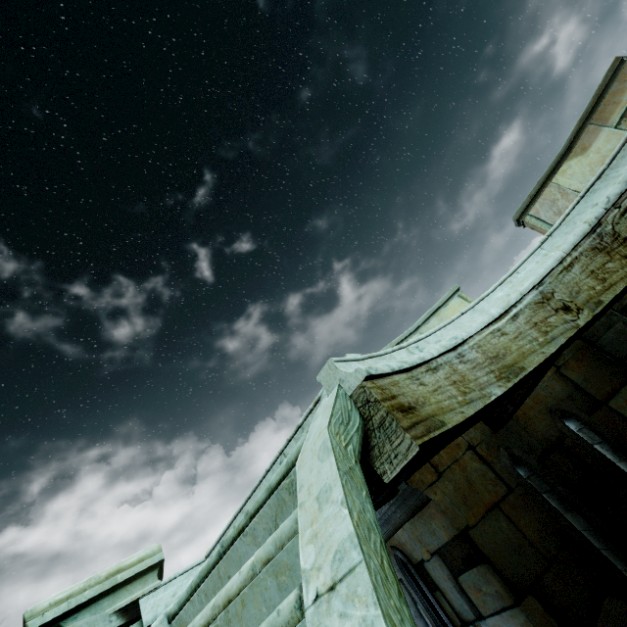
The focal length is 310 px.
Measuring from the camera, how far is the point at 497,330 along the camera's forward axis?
2328mm

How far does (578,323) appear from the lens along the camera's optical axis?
2.19 meters

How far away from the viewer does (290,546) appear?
142cm

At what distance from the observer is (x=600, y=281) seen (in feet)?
7.33

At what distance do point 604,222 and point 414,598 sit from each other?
203 inches

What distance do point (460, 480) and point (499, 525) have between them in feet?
1.91

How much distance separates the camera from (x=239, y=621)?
4.85 feet

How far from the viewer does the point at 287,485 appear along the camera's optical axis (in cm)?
181

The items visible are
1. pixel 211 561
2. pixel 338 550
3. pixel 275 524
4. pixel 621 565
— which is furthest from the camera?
pixel 621 565

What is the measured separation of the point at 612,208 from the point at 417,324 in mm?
3413

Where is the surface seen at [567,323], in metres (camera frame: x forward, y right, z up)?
(2.22, 1.80, -0.07)

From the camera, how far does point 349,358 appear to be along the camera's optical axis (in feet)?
6.41

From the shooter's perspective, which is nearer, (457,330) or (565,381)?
(457,330)

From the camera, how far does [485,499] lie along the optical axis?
13.0 feet

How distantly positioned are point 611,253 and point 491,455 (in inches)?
122

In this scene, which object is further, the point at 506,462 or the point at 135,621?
the point at 506,462

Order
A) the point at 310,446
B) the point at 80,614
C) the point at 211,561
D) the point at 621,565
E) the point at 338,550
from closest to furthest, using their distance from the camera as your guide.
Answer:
1. the point at 338,550
2. the point at 310,446
3. the point at 211,561
4. the point at 80,614
5. the point at 621,565

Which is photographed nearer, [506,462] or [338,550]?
[338,550]

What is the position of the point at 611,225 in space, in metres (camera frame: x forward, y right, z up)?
(2.27, 2.16, 0.63)

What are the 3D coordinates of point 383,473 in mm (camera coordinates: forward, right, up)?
(1540, 344, -787)

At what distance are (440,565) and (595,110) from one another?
6.45m

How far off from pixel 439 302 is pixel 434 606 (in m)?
4.42

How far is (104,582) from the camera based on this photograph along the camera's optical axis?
2504 mm
